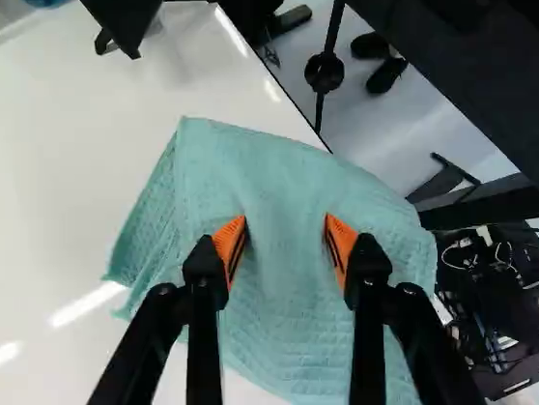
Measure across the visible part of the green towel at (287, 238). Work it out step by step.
True span: about 18.5 cm
Edge pixels: (224, 361), (331, 155)
Span in the image = sqrt((331 - 224)^2 + (361 - 155)^2) = 232 px
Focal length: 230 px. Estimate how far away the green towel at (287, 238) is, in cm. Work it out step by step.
Depth = focal length * true span / span in the image = 230 * 18.5 / 232 = 18.3 cm
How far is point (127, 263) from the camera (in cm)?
19.7
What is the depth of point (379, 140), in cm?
108.3
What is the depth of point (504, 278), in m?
0.68
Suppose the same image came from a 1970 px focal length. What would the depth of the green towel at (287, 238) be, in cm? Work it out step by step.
Depth = focal length * true span / span in the image = 1970 * 18.5 / 232 = 157.1 cm
